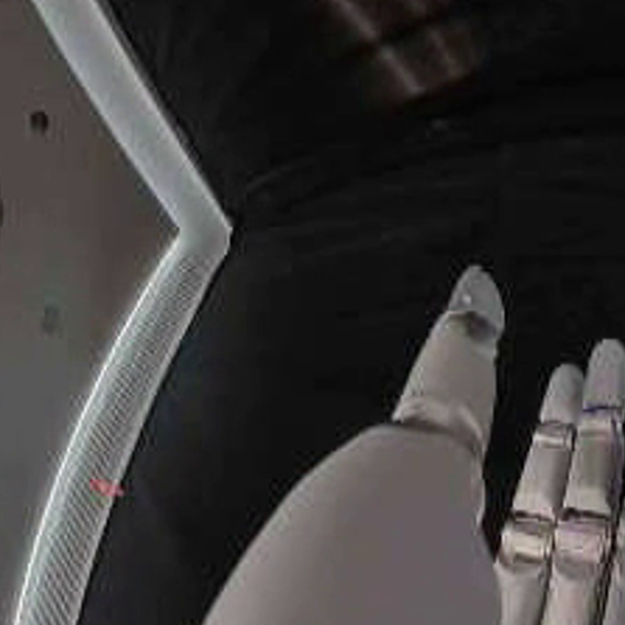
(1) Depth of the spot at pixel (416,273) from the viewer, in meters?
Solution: 1.07 meters
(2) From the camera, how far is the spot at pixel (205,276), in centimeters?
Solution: 182 centimeters
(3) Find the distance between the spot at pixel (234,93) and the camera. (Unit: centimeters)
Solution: 156 centimeters
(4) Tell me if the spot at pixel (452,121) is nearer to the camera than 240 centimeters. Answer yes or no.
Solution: yes
